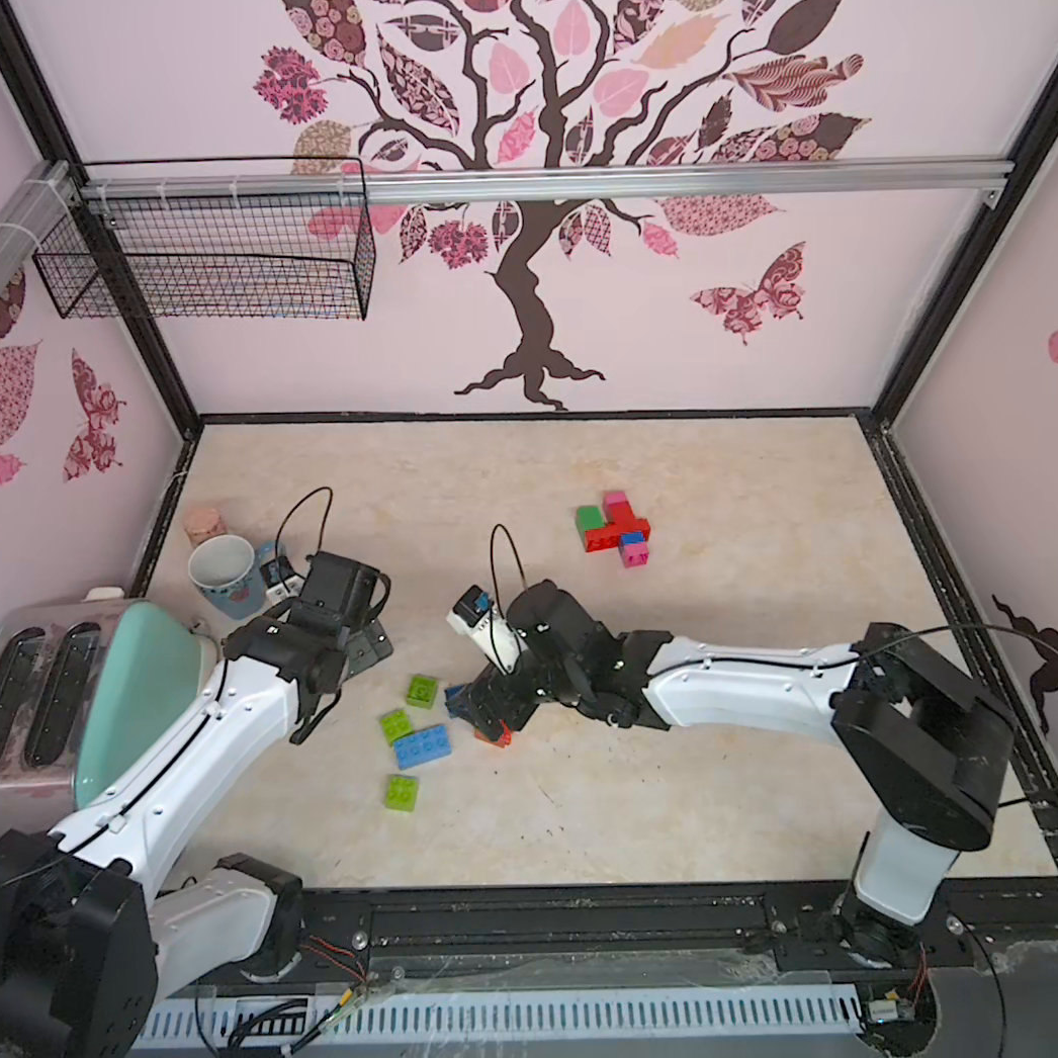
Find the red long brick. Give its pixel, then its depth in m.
(597, 539), 1.056 m
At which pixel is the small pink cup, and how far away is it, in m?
(201, 524), 0.956 m
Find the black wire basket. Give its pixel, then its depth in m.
(114, 258), 1.000 m
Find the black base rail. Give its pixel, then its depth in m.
(415, 936), 0.765 m
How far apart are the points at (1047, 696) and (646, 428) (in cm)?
65.2
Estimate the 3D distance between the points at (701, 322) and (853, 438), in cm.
32.3
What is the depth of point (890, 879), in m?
0.64
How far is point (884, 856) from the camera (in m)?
0.59
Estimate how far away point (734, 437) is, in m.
1.22
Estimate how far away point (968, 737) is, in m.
0.48
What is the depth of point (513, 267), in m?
1.07
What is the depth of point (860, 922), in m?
0.66
